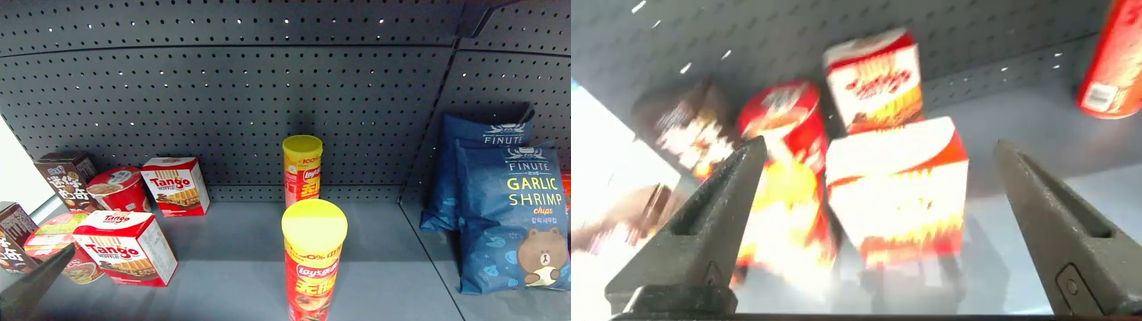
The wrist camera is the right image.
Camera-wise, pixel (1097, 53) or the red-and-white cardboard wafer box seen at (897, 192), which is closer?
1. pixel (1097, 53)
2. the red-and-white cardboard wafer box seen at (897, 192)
2
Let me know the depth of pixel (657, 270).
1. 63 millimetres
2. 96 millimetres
1
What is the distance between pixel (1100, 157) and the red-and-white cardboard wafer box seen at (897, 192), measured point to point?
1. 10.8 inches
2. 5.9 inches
1
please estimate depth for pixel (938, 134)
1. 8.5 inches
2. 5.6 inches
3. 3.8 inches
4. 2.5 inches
1
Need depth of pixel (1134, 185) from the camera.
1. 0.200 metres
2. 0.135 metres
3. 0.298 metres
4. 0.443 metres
3
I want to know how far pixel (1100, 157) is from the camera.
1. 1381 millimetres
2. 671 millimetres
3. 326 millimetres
3
